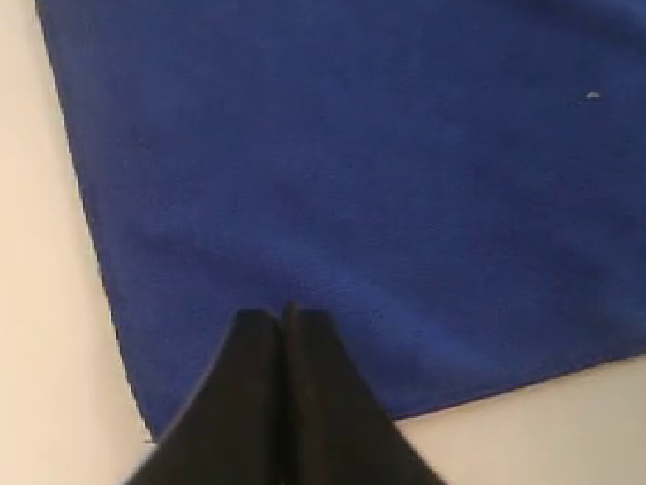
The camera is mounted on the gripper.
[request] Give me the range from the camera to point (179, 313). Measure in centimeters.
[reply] 31.9
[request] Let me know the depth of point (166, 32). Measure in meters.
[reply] 0.328
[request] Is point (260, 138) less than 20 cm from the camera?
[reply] No
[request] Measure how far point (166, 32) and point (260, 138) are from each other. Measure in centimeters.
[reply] 5.5
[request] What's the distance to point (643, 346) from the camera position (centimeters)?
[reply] 34.7
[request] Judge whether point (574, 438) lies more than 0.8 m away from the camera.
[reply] No
